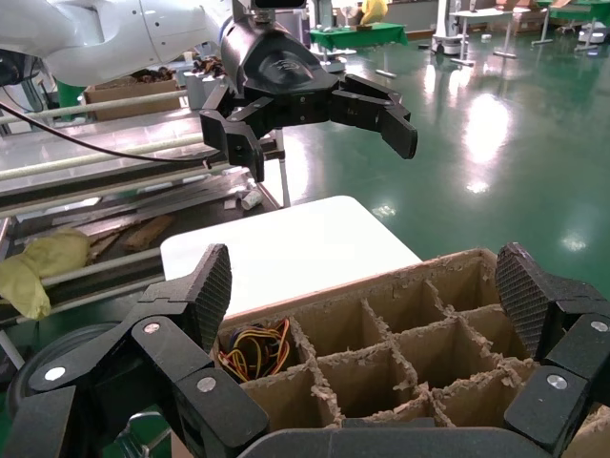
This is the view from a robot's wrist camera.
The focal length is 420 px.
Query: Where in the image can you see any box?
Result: (x=386, y=334)
